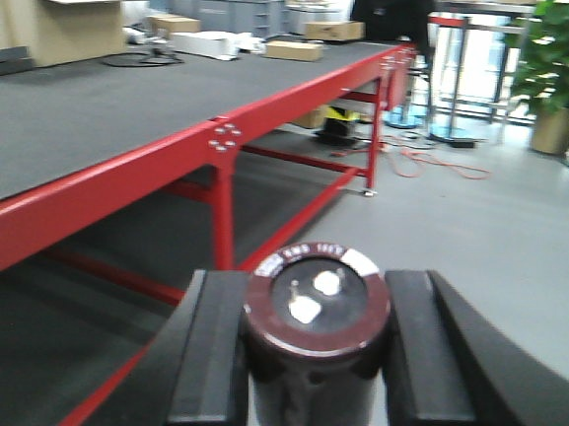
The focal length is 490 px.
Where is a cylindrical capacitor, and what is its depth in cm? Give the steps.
Position in the image: (317, 307)
Edge pixels: (248, 334), (384, 334)
Size in the image = 384 - 248 = 136 px
Actual size ≈ 2.6 cm
Depth = focal length × actual size / size in the image = 490 × 2.6 / 136 = 9.4 cm
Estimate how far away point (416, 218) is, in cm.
233.3
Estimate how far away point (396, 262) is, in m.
1.961
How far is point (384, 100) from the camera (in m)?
2.609
